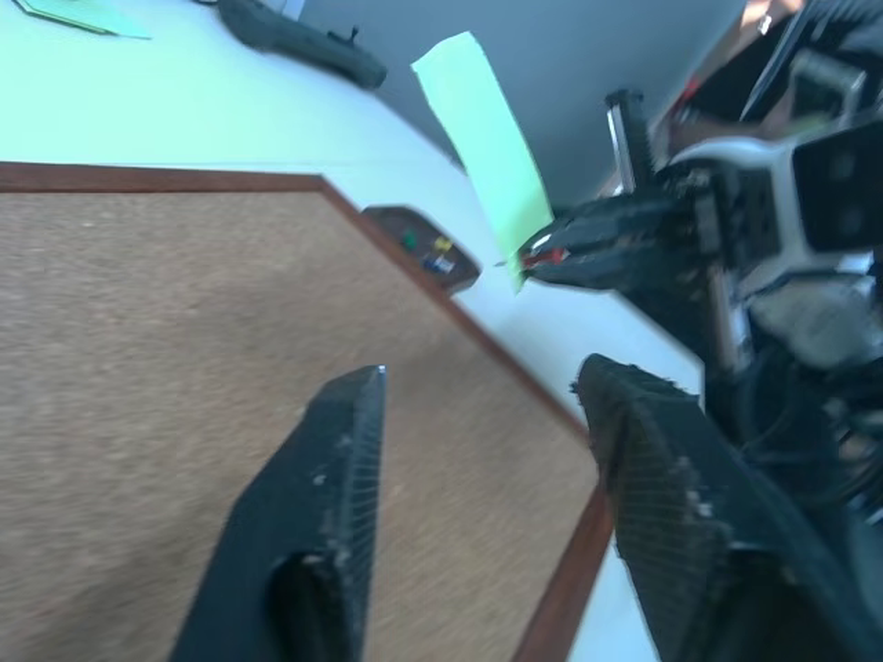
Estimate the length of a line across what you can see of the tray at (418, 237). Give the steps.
Physical span ≈ 9.3 cm
Endpoints: (384, 206), (470, 285)
Span in pixels = √((470 - 384)² + (285 - 206)²) = 117 px
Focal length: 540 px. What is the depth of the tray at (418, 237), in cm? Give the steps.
Distance from the camera = focal length · physical span / span in pixels = 540 · 9.3 / 117 = 42.9 cm
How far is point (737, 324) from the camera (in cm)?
23.6
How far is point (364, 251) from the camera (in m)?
0.35
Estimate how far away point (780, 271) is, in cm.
20.5
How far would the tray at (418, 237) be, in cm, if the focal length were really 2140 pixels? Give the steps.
Distance from the camera = focal length · physical span / span in pixels = 2140 · 9.3 / 117 = 170.1 cm
